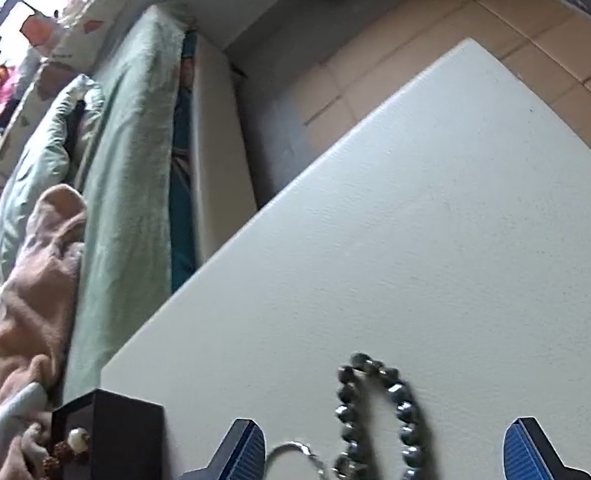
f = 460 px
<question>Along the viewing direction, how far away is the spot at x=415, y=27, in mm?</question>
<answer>~1072mm.</answer>
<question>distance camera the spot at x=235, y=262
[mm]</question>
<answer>~329mm.</answer>
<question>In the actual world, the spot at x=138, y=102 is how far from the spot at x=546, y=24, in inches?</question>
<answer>~33.2in.</answer>
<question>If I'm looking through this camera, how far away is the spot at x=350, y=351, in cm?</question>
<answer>~22.3cm.</answer>
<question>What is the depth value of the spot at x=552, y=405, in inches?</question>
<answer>~5.6in.</answer>
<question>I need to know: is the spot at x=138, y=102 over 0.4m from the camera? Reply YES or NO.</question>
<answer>YES.</answer>
